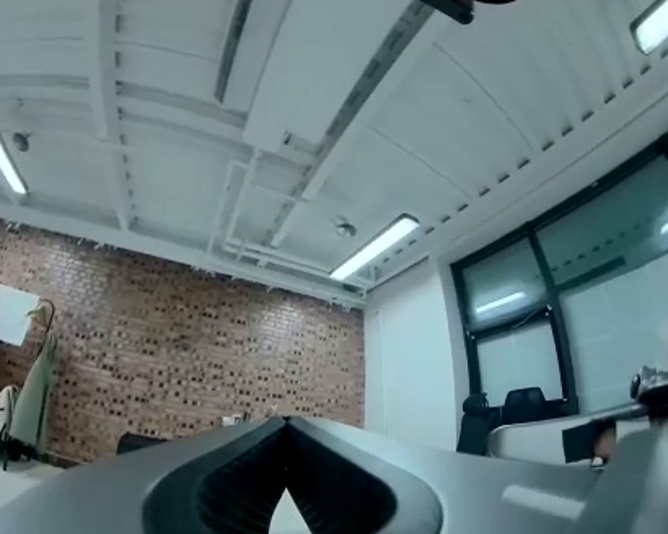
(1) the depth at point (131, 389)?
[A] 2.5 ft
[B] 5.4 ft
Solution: [B] 5.4 ft
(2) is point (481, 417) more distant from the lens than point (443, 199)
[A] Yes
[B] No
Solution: [B] No
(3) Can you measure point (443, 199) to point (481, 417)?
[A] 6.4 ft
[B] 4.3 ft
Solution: [A] 6.4 ft
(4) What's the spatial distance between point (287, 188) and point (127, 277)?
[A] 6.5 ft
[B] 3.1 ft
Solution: [A] 6.5 ft
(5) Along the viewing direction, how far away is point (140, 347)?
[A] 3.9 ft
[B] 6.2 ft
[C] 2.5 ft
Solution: [B] 6.2 ft
